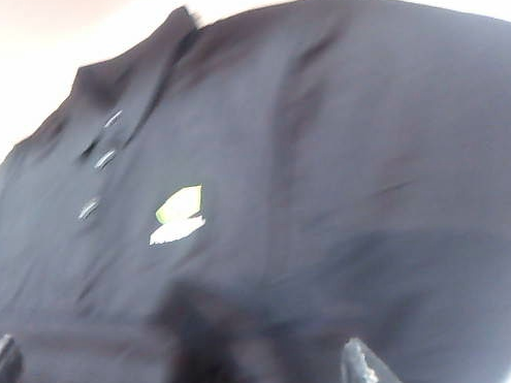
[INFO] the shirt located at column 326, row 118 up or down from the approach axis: Down.
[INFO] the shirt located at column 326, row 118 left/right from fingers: 6.1 cm to the right.
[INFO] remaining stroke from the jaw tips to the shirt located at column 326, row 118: 18.0 cm.
